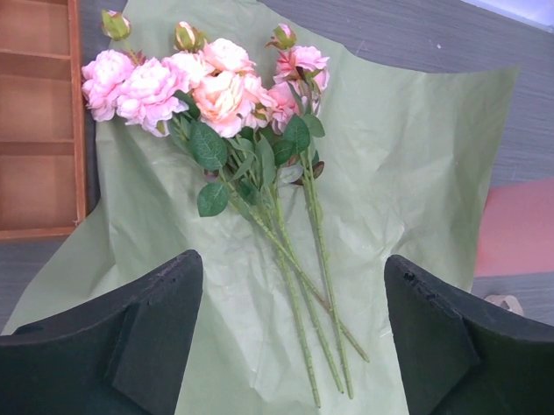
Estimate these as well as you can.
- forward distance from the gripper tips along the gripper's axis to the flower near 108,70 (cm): 25.9
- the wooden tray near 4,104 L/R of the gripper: left
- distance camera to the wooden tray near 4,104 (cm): 37.2
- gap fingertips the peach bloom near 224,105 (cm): 27.3
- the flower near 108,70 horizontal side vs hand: left
